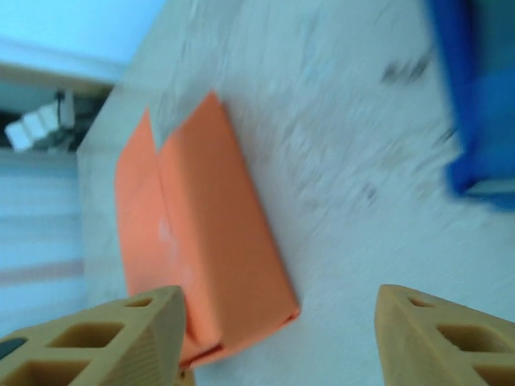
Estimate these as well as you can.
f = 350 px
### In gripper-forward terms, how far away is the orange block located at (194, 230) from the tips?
5.3 in.

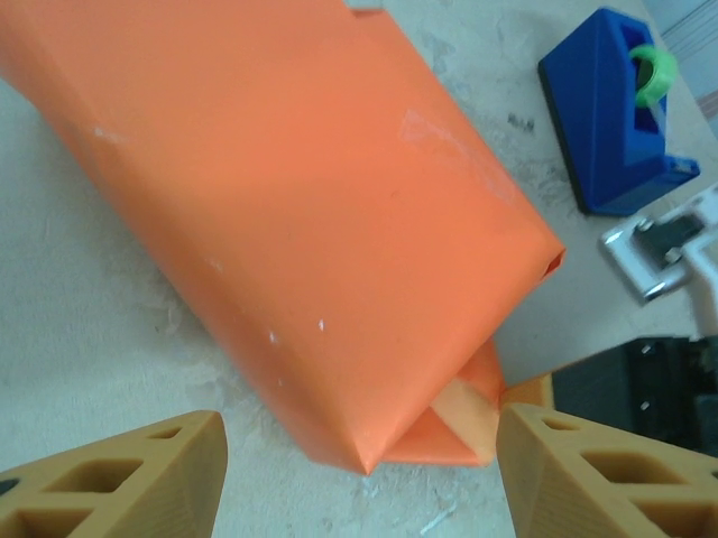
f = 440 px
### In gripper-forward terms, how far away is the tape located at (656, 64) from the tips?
11.4 in.

